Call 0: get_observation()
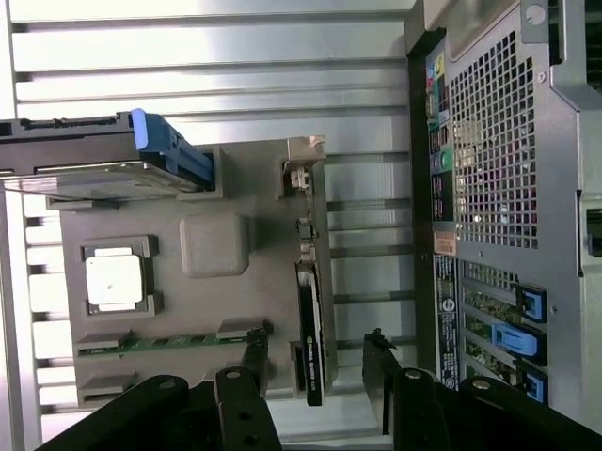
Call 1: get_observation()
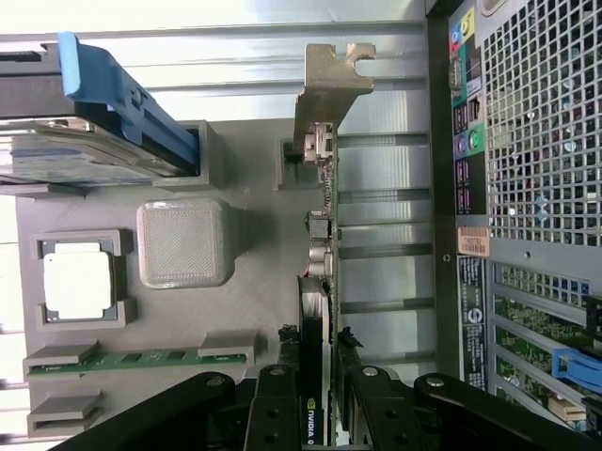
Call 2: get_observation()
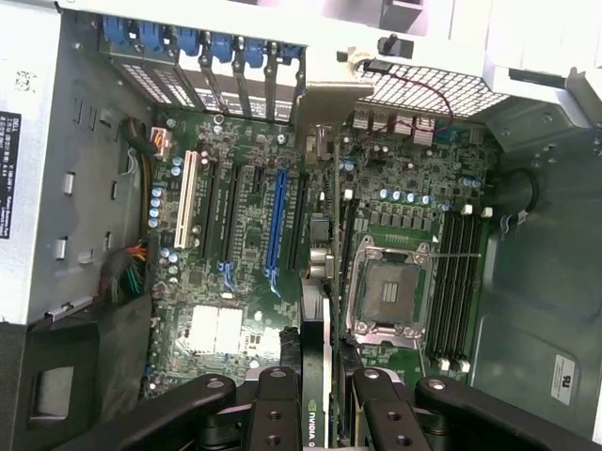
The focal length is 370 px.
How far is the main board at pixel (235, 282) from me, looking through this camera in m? 0.342
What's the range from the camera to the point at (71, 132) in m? 0.211
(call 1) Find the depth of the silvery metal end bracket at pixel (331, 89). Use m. 0.113
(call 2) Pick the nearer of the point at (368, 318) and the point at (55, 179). point at (55, 179)
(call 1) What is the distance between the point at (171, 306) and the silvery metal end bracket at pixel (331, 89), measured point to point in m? 0.201
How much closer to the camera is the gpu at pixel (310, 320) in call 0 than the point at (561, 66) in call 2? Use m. 0.149
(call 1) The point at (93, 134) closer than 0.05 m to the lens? Nope
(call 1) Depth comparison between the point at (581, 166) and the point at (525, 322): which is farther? point at (525, 322)
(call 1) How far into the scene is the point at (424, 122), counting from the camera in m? 0.267
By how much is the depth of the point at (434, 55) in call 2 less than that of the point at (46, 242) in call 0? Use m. 0.110
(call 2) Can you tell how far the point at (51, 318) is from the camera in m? 0.209
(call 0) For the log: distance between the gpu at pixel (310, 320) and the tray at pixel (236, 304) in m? 0.097
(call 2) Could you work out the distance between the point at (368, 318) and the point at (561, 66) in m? 0.330
